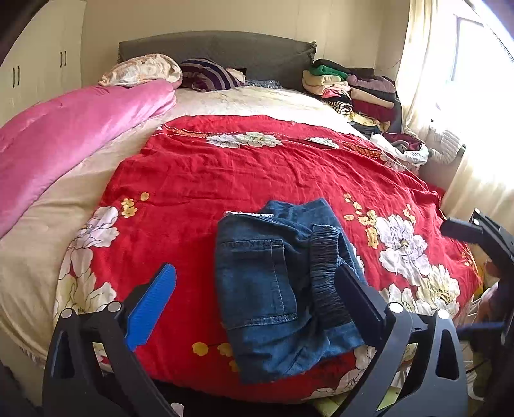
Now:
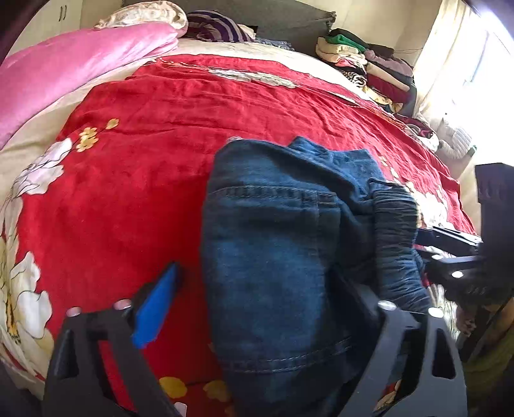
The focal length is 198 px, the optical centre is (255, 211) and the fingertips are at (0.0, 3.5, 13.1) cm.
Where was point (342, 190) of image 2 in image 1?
[290, 235]
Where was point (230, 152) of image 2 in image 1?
[225, 223]
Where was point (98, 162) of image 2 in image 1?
[143, 227]
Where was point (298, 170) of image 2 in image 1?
[265, 227]
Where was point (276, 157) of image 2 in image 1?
[252, 222]
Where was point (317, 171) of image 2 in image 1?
[275, 227]
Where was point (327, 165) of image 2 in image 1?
[281, 222]
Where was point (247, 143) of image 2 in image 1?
[235, 216]
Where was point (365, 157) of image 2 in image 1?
[319, 205]
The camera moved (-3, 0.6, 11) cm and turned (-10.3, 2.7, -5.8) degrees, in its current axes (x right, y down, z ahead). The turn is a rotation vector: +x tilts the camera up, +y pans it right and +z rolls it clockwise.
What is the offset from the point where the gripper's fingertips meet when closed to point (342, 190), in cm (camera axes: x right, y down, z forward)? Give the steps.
In image 1: (290, 235)
Lens distortion: too large to triangulate
Depth by eye ≈ 11.5 cm
Right of the camera ≈ 5.5 cm
Down from the camera ≈ -1.3 cm
From the fingertips = (right, down, depth) - fingertips = (5.5, -1.3, 11.5) - (0.0, 3.5, 13.1) = (5.5, -4.8, -1.6) cm
Between the fingers? no
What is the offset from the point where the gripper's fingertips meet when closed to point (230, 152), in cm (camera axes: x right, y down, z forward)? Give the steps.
In image 1: (225, 223)
Lens distortion: small
Corrected for the turn = (225, 223) rotated by (10.3, -2.7, 5.8) degrees = (216, 184)
Parallax in y = 184 - 152 = 32 px
Pixels from centre = 184 - 211 = -27 px
Depth = (focal length × move down - pixels from centre × move ahead) / parallax = (198 × 0.6 - (-27) × 11) / 32 = (118.8 - (-297)) / 32 = 415.8 / 32 = 13.0 cm
Right of the camera = (x - centre x) × depth / focal length = (230 - 255) × 13.0 / 198 = -1.6 cm
Down from the camera = (y - centre y) × depth / focal length = (152 - 211) × 13.0 / 198 = -3.9 cm
From the fingertips = (right, down, depth) - fingertips = (-1.6, -3.9, 13.0) - (0.0, 3.5, 13.1) = (-1.6, -7.4, -0.1) cm
Between the fingers? no
